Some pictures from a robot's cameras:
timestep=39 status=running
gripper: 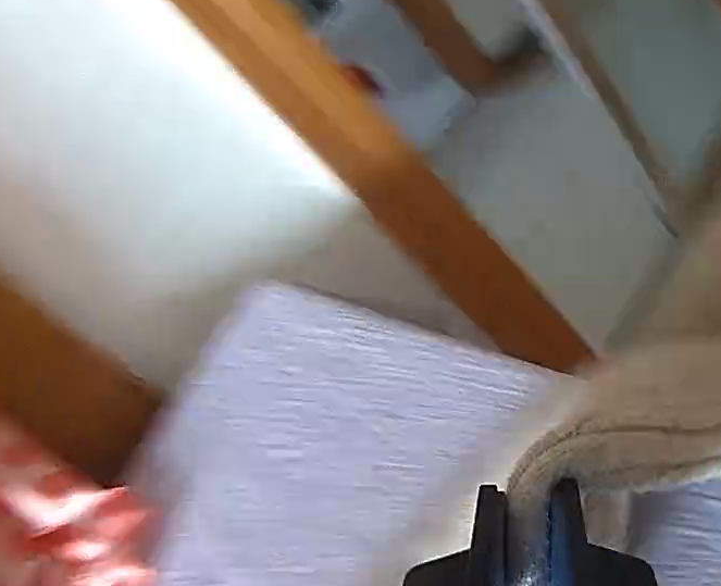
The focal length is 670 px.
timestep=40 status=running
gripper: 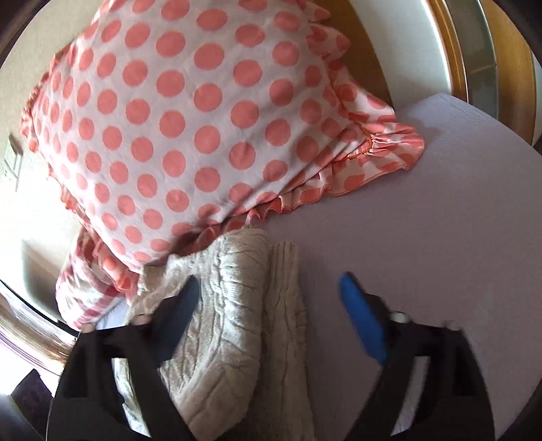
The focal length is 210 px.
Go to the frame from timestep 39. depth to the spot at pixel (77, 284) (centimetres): 39.5
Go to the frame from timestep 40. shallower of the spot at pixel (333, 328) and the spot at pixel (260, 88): spot at pixel (333, 328)
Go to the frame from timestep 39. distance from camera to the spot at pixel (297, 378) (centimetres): 33.3
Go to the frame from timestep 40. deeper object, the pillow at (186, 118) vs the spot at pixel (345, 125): spot at pixel (345, 125)
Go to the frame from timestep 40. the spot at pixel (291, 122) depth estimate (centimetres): 19.2
